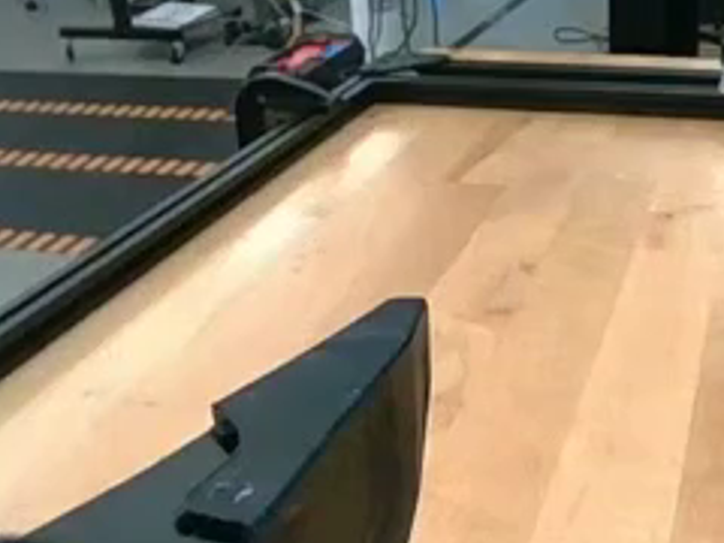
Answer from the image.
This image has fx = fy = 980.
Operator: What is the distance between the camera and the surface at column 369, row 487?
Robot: Approximately 86 mm.
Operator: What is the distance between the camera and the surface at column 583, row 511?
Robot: Approximately 342 mm.
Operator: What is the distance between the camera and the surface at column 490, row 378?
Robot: Approximately 424 mm.
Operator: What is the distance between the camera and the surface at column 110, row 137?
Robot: Approximately 3469 mm.
